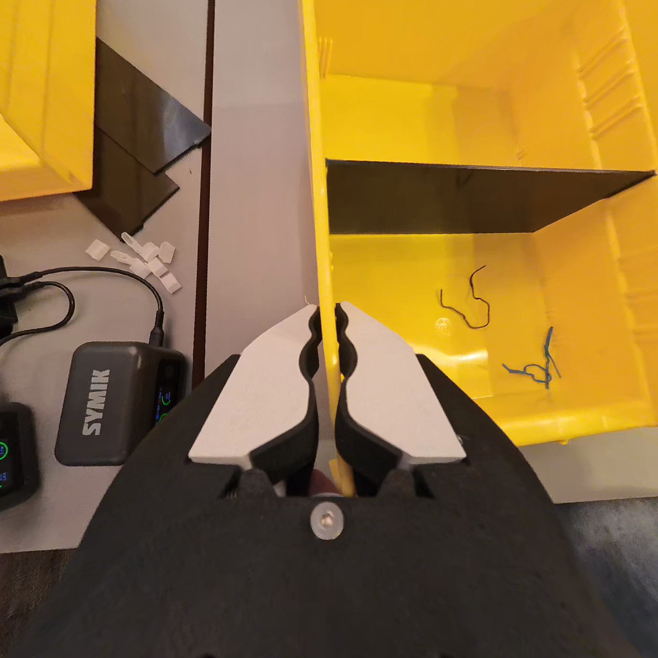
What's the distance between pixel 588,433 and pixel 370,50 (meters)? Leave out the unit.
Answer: 0.29
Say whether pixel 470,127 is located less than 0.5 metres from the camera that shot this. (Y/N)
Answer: Y.
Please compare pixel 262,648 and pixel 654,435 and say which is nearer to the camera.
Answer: pixel 262,648
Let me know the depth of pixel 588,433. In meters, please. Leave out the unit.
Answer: 0.16
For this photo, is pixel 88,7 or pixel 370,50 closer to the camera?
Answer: pixel 370,50
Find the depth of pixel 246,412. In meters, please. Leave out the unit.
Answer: 0.07
